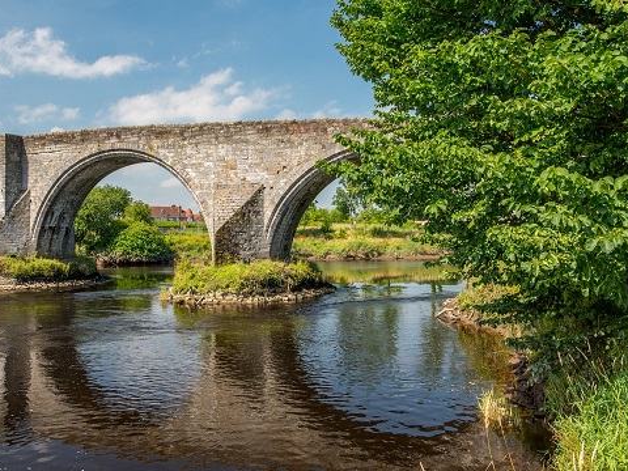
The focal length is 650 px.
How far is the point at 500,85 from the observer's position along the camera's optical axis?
610cm

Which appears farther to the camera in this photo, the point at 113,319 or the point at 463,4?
the point at 113,319

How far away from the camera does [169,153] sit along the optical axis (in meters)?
22.6

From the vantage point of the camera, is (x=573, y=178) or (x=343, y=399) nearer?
(x=573, y=178)

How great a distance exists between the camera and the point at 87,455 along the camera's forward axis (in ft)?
21.4

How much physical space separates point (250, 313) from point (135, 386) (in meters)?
8.14

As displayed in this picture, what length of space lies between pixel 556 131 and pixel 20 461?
593 cm

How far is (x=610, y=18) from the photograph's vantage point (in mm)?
5529

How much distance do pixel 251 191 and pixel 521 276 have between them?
15.7 metres

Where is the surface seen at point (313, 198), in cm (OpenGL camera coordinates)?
(-5, 128, -2249)

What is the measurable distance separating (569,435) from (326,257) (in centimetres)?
3957

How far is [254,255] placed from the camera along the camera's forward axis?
21.2 metres

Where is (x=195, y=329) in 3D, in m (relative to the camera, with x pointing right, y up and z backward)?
(-2.76, -2.18, -14.92)

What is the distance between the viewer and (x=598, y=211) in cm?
468

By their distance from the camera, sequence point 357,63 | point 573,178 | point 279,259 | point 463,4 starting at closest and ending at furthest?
point 573,178 → point 463,4 → point 357,63 → point 279,259

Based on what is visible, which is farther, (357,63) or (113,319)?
(113,319)

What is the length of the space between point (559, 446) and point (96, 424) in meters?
5.04

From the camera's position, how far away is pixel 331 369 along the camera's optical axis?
34.9 ft

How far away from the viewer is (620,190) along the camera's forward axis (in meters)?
4.79

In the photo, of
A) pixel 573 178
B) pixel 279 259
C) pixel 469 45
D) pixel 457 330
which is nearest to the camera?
pixel 573 178

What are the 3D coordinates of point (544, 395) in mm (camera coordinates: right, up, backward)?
(2665, -1868, -7901)

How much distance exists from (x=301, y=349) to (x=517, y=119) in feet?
25.1

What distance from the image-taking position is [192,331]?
14.5 meters
